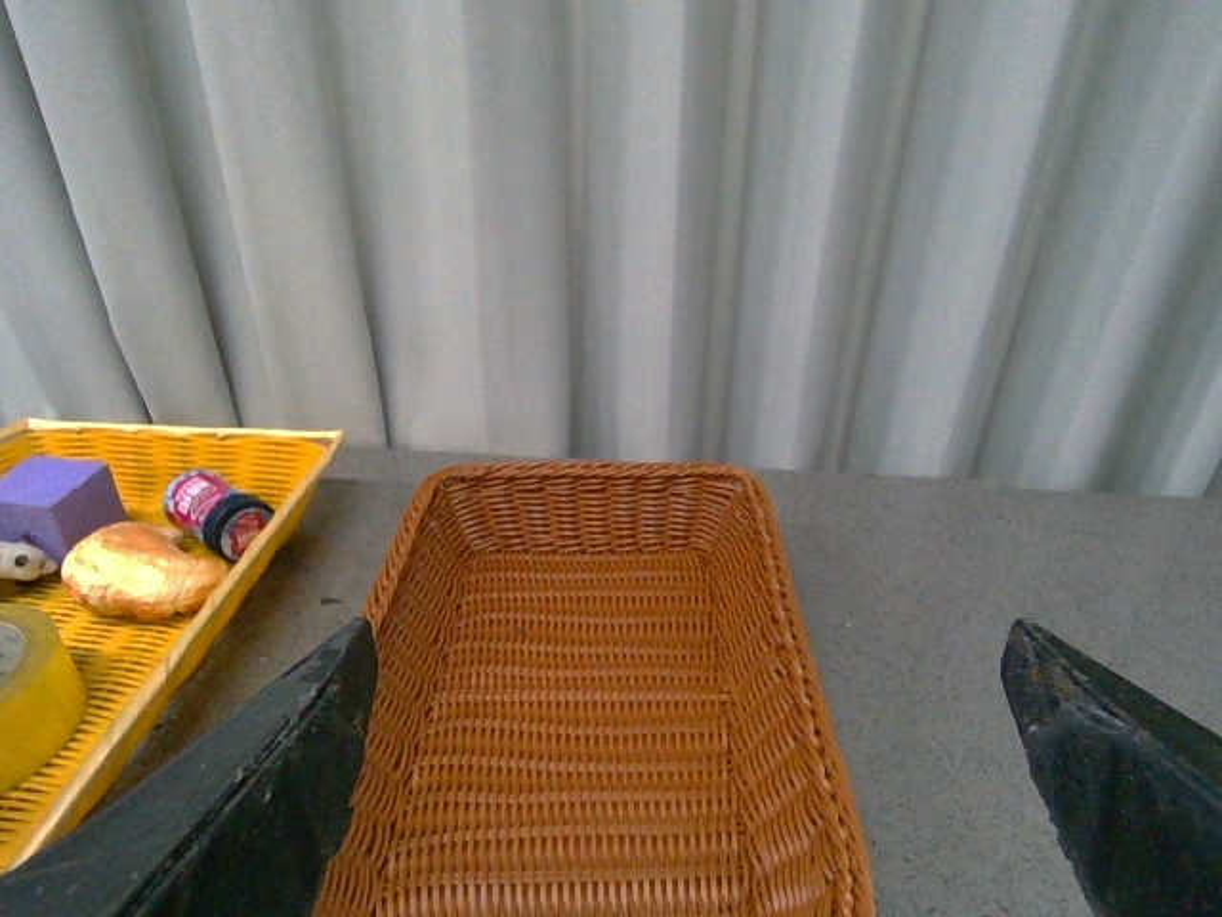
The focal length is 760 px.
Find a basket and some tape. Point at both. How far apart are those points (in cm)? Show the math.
Basket: at (600, 725), depth ≈ 42.2 cm
Tape: at (41, 679), depth ≈ 40.1 cm
Offset across the image ≈ 30.0 cm
Depth offset = 42.2 - 40.1 = 2.1 cm
Distance = √(offset across the image² + depth offset²) = √(30.0² + 2.1²) = 30.1 cm
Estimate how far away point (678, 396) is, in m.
0.674
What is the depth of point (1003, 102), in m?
0.535
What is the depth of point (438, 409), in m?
0.706
